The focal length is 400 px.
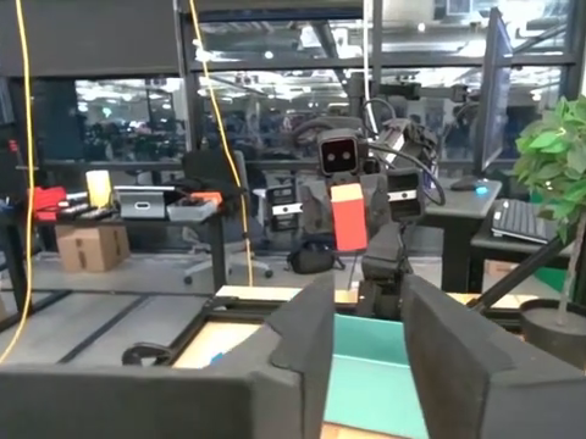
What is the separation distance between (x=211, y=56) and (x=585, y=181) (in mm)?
3591

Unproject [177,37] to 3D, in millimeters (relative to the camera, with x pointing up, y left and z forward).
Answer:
(1531, 957, 3420)

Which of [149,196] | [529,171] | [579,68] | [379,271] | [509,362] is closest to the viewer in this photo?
[509,362]

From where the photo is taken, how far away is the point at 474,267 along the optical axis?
44.49 inches

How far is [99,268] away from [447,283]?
10.770 ft

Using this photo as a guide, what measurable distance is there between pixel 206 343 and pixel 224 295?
0.177m

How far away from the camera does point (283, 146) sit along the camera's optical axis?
3648mm

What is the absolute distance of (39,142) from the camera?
3936mm

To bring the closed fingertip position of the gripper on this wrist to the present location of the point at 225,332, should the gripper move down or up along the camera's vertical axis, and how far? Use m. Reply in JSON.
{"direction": "down", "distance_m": 0.204}

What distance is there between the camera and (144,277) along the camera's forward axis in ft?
11.411

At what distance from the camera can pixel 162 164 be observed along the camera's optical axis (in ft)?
12.262

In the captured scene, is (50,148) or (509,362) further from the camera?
(50,148)

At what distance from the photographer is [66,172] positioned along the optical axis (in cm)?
393.5

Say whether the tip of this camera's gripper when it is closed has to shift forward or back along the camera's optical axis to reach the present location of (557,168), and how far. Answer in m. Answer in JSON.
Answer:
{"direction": "forward", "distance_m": 0.380}

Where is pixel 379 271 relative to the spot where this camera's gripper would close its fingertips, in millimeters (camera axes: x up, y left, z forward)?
(-79, -144, 635)

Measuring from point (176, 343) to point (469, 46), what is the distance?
3.429m

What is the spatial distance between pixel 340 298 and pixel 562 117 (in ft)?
1.852

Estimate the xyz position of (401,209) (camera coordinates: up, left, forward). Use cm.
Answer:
(1.3, -13.3, 47.4)

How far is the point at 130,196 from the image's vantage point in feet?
7.033

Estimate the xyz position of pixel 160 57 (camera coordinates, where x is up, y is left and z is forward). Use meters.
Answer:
(1.376, 1.114, 3.481)

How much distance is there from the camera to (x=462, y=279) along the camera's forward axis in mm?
1134

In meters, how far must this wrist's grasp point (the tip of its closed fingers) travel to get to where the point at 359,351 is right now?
0.607

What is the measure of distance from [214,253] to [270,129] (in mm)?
1550

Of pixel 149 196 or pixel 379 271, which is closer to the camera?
pixel 379 271

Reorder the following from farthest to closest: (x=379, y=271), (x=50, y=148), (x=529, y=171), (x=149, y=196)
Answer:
(x=50, y=148)
(x=149, y=196)
(x=379, y=271)
(x=529, y=171)

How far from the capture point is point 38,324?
274.2 centimetres

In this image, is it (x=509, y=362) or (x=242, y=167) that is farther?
(x=242, y=167)
